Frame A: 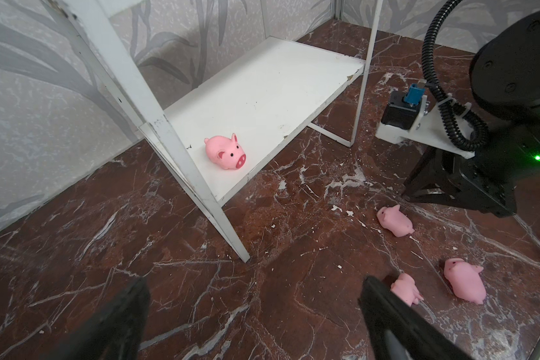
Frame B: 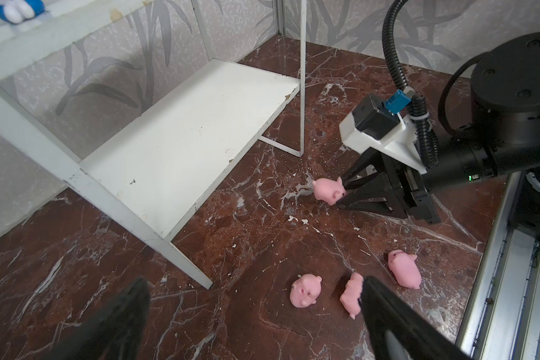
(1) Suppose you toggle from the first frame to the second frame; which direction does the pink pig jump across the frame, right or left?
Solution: right
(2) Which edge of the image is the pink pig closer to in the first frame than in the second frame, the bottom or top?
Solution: top
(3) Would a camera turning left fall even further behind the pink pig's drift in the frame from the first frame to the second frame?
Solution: yes
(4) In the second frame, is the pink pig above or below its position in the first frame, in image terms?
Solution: below
